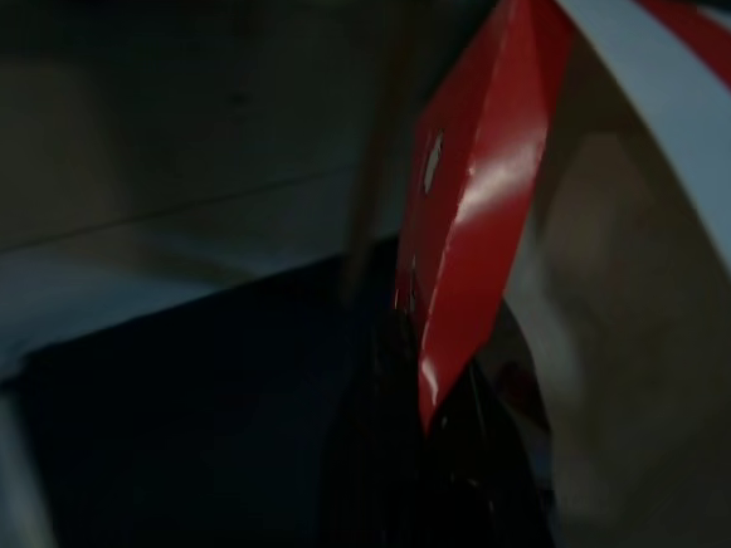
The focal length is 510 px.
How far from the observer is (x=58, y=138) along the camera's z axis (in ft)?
2.962

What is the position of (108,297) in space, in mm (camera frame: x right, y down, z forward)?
(-421, 38, 854)

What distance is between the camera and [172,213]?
92.6cm

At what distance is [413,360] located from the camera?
0.068 metres

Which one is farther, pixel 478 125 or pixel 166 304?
pixel 166 304

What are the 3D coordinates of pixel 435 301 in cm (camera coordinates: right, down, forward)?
(0.9, 0.4, 6.7)

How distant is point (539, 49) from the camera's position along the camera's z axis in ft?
0.198

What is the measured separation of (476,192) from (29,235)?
970 mm

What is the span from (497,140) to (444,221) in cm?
1.2

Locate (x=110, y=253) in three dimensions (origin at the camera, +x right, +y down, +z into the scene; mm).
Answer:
(-430, -35, 874)

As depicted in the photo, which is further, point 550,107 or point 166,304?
point 166,304

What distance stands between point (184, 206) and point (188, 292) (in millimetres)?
162

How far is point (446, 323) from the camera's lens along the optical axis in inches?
2.69

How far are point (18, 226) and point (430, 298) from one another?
974 millimetres

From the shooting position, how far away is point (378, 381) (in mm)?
66

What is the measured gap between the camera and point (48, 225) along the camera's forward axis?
0.862 meters

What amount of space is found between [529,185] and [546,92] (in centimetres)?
1.1

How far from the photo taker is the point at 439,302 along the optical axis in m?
0.068

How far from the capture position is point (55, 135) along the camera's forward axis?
35.57 inches
